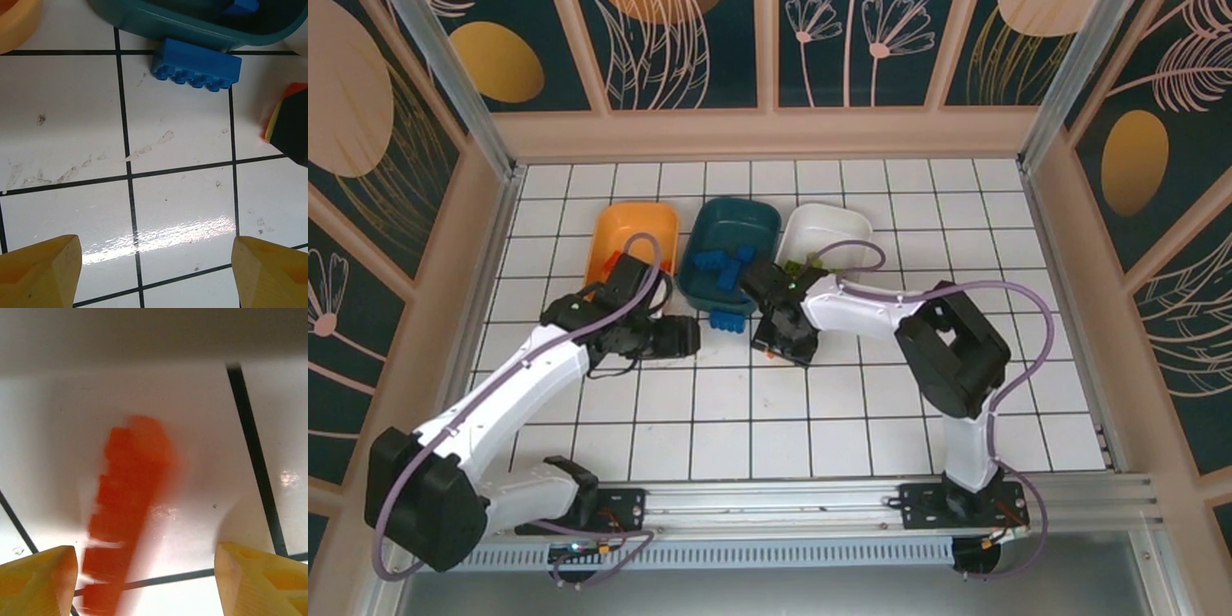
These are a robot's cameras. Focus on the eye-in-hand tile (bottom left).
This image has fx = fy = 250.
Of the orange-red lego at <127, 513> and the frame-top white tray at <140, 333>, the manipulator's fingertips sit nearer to the orange-red lego.
